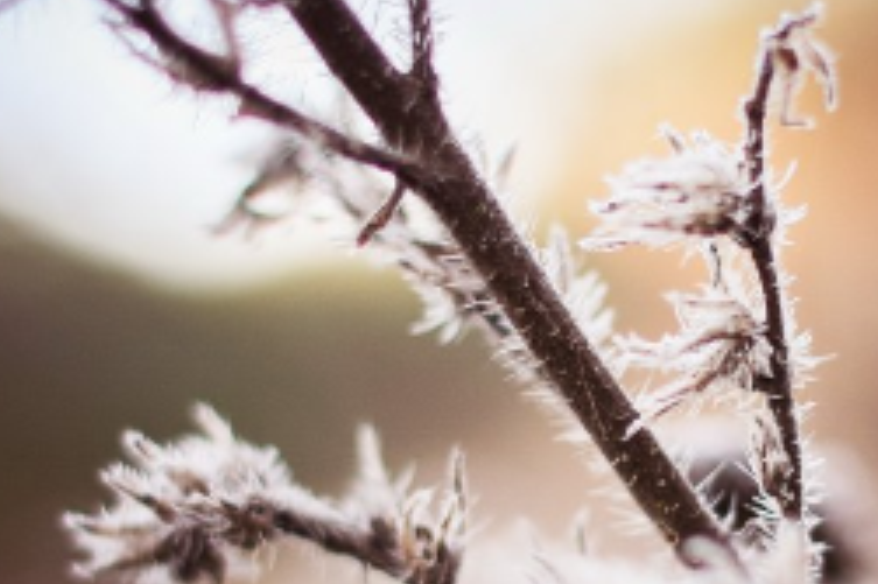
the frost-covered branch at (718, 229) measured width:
0.9 centimetres.
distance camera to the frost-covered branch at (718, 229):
6.1 centimetres.
